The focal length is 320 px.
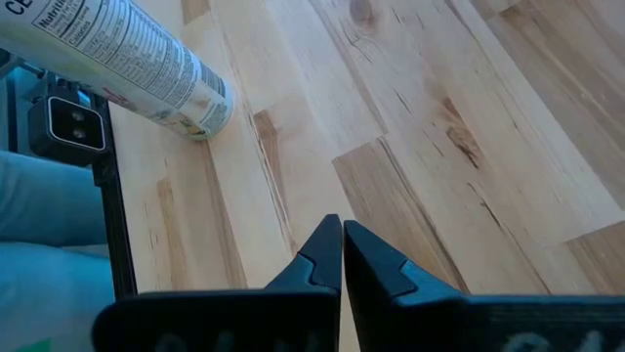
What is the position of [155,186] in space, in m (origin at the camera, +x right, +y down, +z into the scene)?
(-0.138, 0.009, 0.269)

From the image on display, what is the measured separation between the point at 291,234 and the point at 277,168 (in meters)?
0.049

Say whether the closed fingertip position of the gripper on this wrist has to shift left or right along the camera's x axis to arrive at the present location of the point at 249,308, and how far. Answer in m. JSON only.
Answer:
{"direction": "left", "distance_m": 0.018}

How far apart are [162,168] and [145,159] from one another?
0.023 meters

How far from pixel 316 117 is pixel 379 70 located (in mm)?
56

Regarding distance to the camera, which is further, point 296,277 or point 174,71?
point 174,71

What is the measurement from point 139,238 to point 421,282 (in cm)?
26.2

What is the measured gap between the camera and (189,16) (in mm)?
305

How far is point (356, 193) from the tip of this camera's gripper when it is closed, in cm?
10.5

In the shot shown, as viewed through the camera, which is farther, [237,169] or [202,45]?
[202,45]

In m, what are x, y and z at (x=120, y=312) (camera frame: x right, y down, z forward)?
(-0.022, 0.016, 0.036)

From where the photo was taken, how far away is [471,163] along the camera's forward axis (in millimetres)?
194

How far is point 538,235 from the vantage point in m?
0.175

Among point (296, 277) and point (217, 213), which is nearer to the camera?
point (296, 277)

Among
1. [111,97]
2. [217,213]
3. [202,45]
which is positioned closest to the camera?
[111,97]

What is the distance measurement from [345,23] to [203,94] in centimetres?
12.1

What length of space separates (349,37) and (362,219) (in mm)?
139

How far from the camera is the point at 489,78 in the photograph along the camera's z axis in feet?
0.665

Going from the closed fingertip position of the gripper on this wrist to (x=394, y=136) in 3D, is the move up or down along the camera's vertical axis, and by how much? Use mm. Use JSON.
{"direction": "up", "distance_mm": 45}

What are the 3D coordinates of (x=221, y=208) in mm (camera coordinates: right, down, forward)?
(-74, 25, 243)

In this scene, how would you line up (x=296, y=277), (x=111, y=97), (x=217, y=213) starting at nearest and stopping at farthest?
1. (x=296, y=277)
2. (x=111, y=97)
3. (x=217, y=213)

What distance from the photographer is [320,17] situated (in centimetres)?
25.5

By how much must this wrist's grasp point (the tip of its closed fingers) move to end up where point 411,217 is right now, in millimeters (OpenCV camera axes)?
(48, 8, 89)

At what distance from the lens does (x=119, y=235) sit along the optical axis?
0.267 m

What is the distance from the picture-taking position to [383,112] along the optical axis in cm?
22.0

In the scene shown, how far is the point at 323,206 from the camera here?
0.715 ft

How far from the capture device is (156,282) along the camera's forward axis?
24.7 cm
